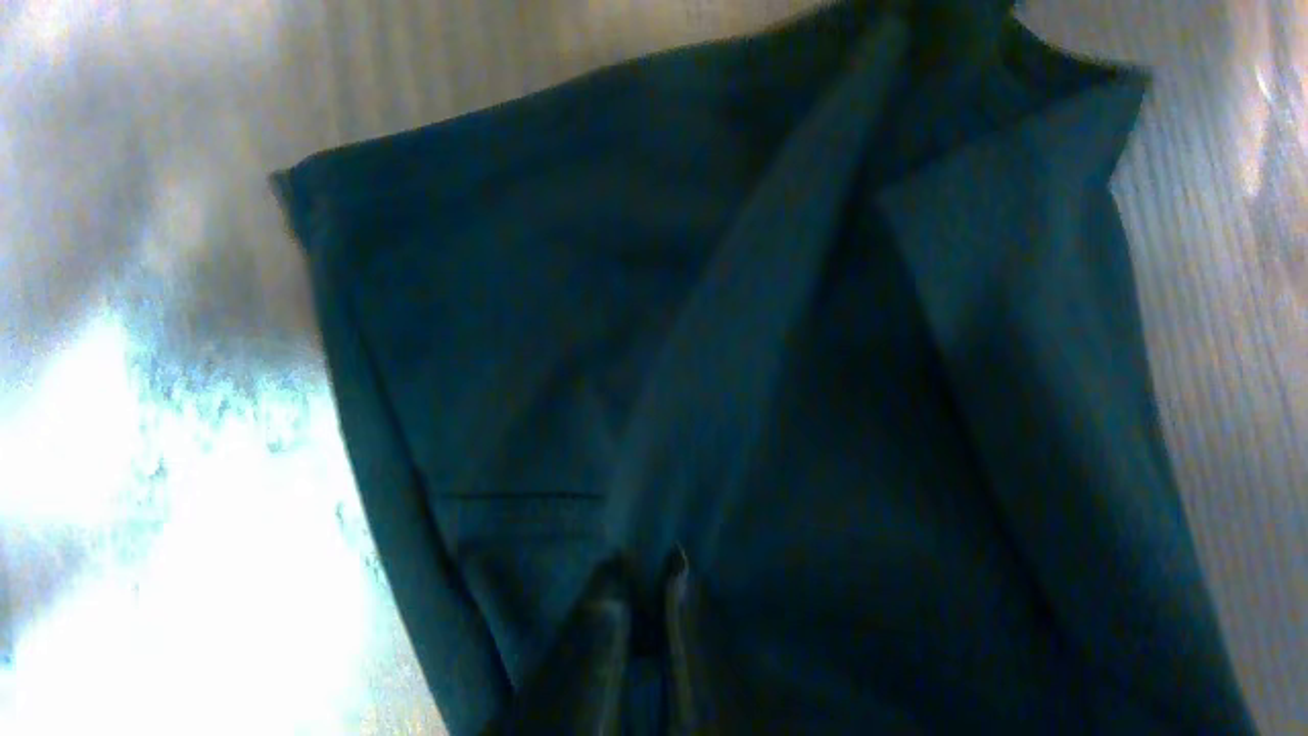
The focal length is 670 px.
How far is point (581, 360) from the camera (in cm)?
12.3
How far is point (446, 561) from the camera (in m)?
0.122
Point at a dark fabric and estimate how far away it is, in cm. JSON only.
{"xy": [883, 440], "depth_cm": 12.6}
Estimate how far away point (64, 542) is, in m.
0.121
